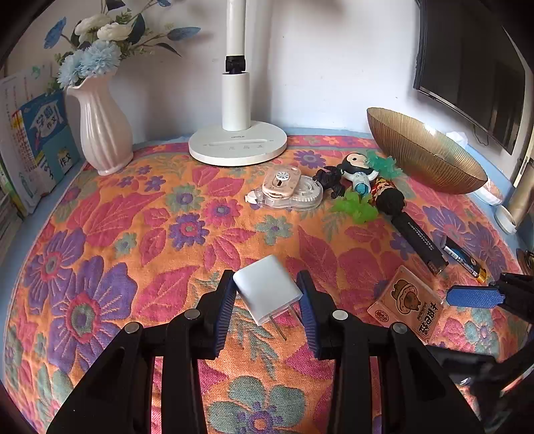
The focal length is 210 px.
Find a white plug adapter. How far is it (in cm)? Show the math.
Location: (267, 286)
Edges: (249, 312), (296, 284)
Span in pixels = √((296 − 249)² + (312 − 284)²) = 55 px
Actual span ≈ 2.7 cm
Depth = focal length × actual span ÷ span in pixels = 210 × 2.7 ÷ 55 = 10.3 cm
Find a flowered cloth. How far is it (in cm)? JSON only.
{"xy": [99, 267], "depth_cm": 14.2}
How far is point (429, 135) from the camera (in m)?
0.33
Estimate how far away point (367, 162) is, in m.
0.21
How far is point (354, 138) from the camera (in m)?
0.35
